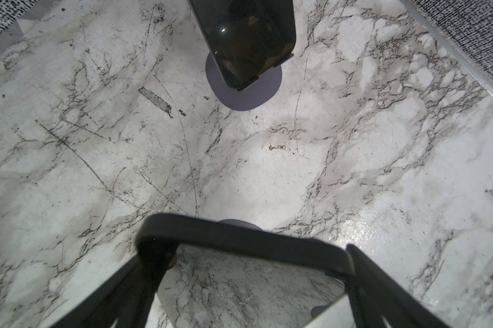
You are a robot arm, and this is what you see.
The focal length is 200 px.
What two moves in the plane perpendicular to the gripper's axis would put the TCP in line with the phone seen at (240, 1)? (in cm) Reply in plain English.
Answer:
Aligning the claw with the phone seen at (240, 1) in the end effector's frame takes 1.0 cm left and 10.7 cm up.
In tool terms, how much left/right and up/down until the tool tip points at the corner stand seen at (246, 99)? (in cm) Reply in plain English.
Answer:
The alignment correction needed for the corner stand in the tool frame is 1.1 cm left and 2.7 cm up.
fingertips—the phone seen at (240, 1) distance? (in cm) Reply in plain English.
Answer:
The Euclidean distance from the gripper fingertips to the phone seen at (240, 1) is 14.2 cm.
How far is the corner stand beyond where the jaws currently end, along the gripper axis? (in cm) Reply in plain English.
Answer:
The forward distance from the fingertips along the gripper's axis to the corner stand is 16.7 cm.
